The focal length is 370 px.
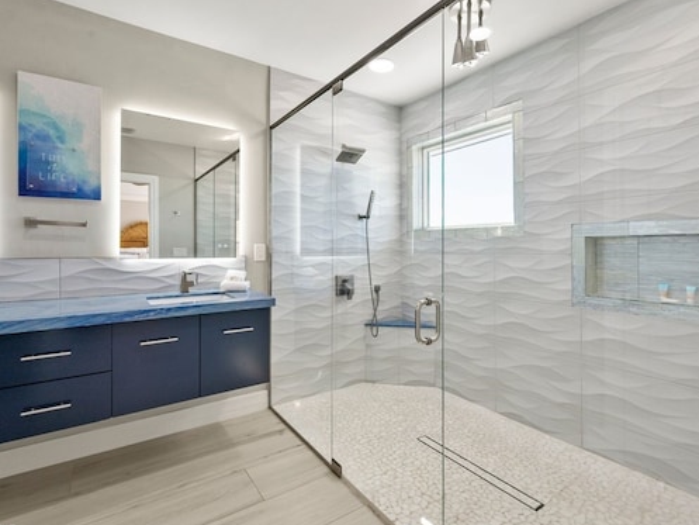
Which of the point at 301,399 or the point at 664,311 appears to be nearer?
the point at 664,311

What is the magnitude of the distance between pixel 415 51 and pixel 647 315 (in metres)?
1.84

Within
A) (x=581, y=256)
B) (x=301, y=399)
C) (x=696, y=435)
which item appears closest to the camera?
(x=696, y=435)

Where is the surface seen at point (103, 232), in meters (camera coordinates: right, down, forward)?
(-1.48, -0.19, 2.32)

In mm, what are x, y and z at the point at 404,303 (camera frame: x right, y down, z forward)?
(316, 225, 2051)

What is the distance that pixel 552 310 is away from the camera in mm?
2194

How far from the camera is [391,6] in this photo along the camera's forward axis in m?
2.04

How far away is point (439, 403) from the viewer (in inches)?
81.0

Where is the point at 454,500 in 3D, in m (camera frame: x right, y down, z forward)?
(0.50, 1.11, 1.74)

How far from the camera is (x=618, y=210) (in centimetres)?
192

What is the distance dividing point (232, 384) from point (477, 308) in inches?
61.6

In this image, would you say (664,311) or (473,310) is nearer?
(664,311)

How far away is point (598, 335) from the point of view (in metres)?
2.01

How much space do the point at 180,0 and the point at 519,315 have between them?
9.03ft

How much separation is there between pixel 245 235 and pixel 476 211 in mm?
1673

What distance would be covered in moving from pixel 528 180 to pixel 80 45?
2.82m

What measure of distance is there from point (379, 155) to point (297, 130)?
815 millimetres

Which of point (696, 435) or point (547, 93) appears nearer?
point (696, 435)

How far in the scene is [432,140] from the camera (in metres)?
1.99

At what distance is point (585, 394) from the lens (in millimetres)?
2044

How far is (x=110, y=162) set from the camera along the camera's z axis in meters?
2.34

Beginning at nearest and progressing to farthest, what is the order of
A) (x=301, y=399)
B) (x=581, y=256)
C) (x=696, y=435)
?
(x=696, y=435) < (x=581, y=256) < (x=301, y=399)

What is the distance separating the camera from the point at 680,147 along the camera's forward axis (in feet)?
5.48
